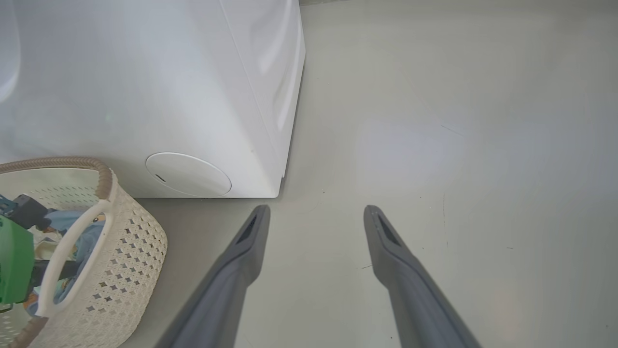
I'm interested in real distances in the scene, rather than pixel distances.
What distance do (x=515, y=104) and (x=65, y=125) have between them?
0.654 metres

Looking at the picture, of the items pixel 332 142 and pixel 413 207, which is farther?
pixel 332 142

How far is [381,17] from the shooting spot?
673 millimetres

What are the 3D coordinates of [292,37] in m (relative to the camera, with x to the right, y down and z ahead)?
(-0.027, -0.261, 0.456)

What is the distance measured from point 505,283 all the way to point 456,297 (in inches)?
2.36

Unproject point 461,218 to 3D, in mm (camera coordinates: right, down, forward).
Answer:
(204, 59, 310)

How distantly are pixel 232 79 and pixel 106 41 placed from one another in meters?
0.090

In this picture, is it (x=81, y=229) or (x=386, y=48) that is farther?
(x=386, y=48)

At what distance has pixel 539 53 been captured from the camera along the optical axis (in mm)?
483

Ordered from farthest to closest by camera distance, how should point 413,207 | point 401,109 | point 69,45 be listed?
point 401,109 → point 413,207 → point 69,45

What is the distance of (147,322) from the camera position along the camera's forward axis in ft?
0.960

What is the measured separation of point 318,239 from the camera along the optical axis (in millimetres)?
321

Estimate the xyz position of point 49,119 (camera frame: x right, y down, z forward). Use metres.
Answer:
(-0.271, -0.057, 0.240)

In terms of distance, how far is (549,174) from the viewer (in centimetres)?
32.6

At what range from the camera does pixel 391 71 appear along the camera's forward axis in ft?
1.691

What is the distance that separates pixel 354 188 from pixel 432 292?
0.978 ft

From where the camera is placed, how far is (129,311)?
0.892 feet

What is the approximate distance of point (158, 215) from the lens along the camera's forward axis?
0.379 metres

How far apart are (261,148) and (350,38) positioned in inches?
19.74

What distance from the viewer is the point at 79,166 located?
294mm

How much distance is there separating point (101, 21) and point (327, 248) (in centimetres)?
30.4

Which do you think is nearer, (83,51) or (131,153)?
(83,51)

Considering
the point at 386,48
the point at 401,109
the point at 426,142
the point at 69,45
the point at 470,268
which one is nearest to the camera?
the point at 69,45
